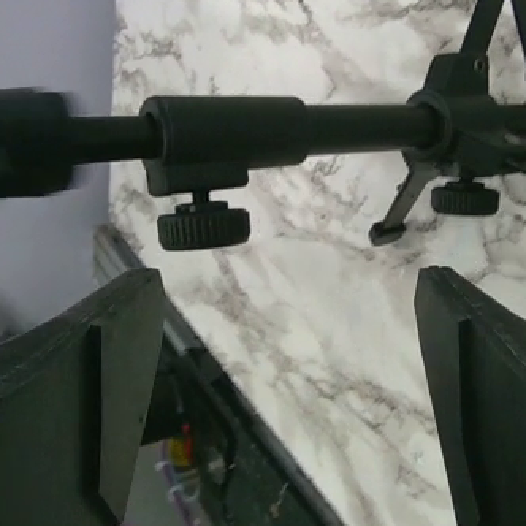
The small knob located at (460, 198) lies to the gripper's right.
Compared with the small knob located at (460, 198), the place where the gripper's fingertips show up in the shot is lower.
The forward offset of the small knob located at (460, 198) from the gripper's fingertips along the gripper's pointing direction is 4.8 centimetres.
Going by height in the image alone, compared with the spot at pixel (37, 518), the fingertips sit higher.
